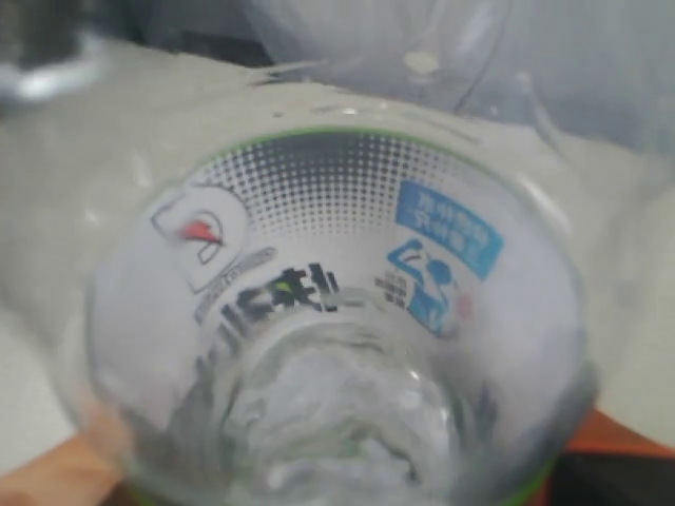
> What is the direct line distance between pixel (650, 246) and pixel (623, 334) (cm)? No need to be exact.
Approximately 9 cm
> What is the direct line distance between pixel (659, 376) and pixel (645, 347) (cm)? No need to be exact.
Approximately 2 cm
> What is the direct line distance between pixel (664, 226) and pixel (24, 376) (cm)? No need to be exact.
Approximately 52 cm
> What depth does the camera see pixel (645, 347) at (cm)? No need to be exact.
Approximately 35 cm
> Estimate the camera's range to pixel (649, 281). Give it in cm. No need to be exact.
Approximately 39 cm
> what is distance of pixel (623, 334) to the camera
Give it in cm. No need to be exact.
Approximately 36 cm
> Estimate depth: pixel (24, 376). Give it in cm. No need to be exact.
Approximately 42 cm
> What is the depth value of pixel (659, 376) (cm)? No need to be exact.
Approximately 34 cm
